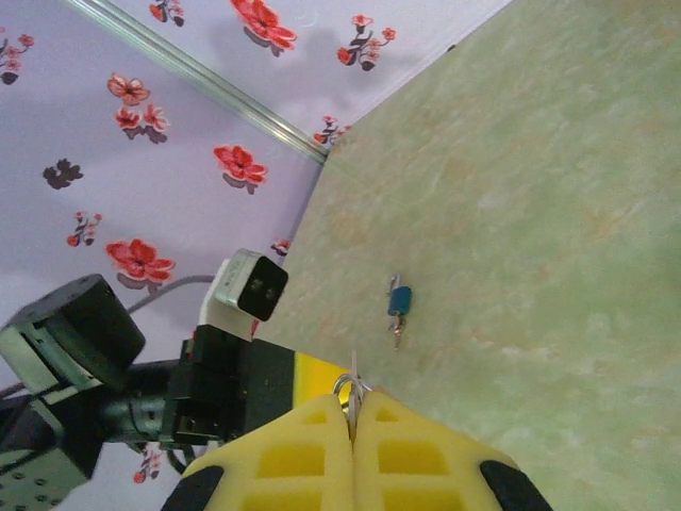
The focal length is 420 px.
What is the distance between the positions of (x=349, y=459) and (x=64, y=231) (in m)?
0.78

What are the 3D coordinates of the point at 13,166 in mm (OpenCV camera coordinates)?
(-534, -145, 663)

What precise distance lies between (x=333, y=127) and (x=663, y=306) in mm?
728

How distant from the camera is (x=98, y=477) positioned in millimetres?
656

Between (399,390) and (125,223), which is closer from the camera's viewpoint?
(399,390)

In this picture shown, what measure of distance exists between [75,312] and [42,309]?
0.03 m

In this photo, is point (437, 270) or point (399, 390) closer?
point (399, 390)

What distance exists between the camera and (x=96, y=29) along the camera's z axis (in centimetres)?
75.0

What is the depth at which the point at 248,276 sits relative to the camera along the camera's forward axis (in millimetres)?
282

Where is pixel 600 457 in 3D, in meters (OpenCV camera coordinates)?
(0.130, 0.101, 0.207)

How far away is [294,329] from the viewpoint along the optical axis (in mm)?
597

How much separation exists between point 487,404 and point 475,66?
1.367ft

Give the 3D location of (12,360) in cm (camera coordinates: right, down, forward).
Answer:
(-20.7, 6.5, 25.6)

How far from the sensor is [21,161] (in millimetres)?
669

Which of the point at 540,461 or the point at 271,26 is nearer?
the point at 540,461

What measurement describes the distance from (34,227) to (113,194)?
5.11 inches

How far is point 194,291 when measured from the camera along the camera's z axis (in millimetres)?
779

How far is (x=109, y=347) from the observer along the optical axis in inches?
10.53

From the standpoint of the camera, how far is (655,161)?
25.5 centimetres

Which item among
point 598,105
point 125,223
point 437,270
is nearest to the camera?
point 598,105

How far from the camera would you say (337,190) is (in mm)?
720

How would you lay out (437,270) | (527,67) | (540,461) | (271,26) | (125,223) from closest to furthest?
(540,461) < (437,270) < (527,67) < (271,26) < (125,223)

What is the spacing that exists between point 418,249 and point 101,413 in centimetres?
30.7
